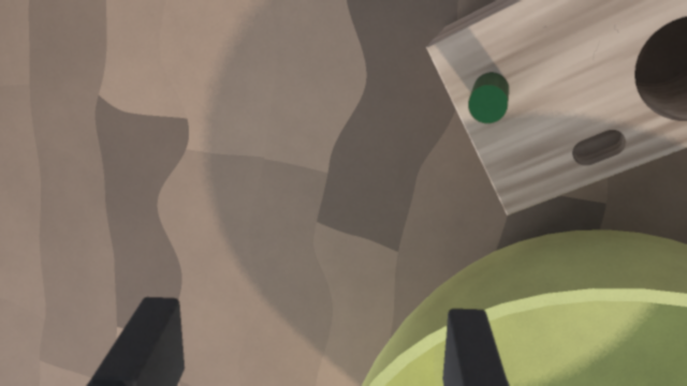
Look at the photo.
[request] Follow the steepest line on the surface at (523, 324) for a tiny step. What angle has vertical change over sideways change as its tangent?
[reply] 0 deg.
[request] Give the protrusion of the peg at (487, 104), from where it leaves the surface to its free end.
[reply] 24 mm.
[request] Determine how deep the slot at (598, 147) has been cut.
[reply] 12 mm.
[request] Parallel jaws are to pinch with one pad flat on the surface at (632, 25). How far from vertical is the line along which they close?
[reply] 0 deg.
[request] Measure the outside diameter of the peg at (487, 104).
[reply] 13 mm.
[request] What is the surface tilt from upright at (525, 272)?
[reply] 5 deg.
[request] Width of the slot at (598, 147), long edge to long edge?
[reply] 10 mm.
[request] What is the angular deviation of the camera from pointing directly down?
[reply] 25 deg.
